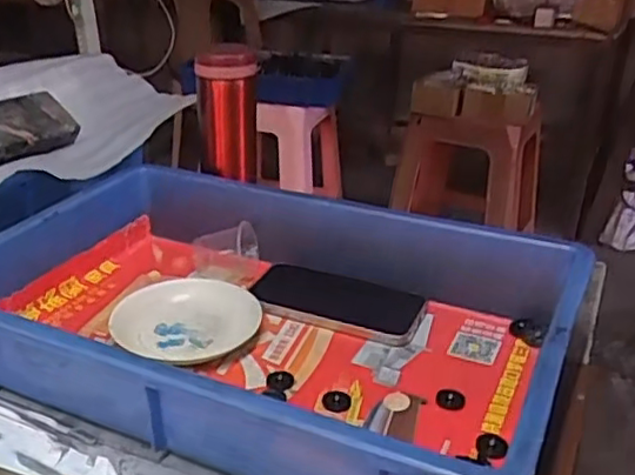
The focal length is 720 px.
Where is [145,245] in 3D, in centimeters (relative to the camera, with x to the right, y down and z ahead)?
(-16.9, 0.8, 70.1)

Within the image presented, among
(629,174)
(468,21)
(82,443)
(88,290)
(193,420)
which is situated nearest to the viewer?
(193,420)

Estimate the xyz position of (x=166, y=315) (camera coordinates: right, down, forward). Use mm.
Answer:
(-124, 64, 583)

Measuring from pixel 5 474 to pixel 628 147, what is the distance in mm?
1815

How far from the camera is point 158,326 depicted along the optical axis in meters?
0.574

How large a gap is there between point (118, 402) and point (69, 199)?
9.11 inches

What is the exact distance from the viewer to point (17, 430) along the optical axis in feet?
1.533

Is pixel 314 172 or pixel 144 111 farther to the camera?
pixel 314 172

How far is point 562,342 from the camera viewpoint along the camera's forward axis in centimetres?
43.9

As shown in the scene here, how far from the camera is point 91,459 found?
0.448 m

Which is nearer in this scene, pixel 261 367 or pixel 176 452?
pixel 176 452

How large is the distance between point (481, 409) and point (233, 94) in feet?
1.206

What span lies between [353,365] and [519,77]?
3.939ft

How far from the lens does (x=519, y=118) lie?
1.502m

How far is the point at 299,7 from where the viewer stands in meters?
1.803

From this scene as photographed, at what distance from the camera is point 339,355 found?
0.551 meters

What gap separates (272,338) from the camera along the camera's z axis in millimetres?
568

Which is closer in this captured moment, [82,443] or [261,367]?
[82,443]

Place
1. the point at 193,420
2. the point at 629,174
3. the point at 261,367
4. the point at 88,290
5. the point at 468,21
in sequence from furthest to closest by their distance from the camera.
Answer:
the point at 629,174 → the point at 468,21 → the point at 88,290 → the point at 261,367 → the point at 193,420

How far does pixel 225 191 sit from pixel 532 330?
29.2cm

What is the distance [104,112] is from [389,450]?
0.564m

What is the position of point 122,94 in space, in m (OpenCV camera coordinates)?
(-0.227, -0.166, 0.835)

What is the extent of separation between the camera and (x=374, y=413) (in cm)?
49.4
